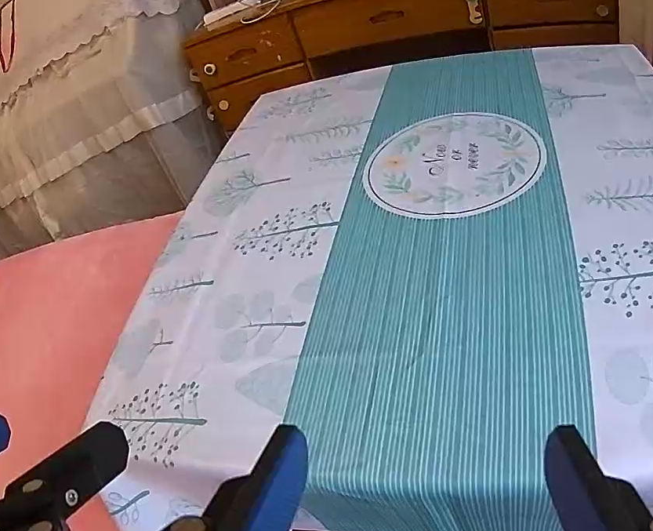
[INFO] more distant: the surface at (136, 96) or the surface at (452, 329): the surface at (136, 96)
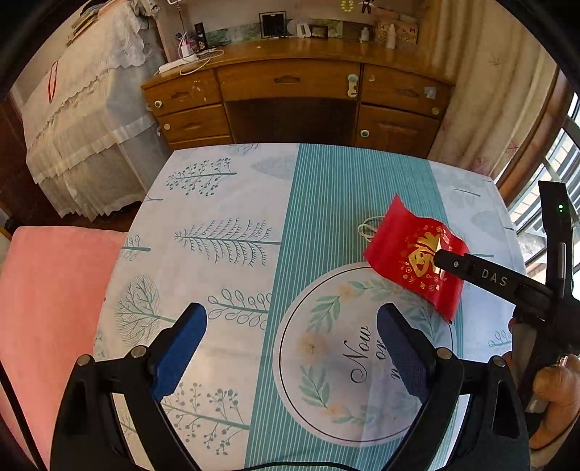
[INFO] more distant: the surface at (341, 221) or the surface at (120, 123): the surface at (120, 123)
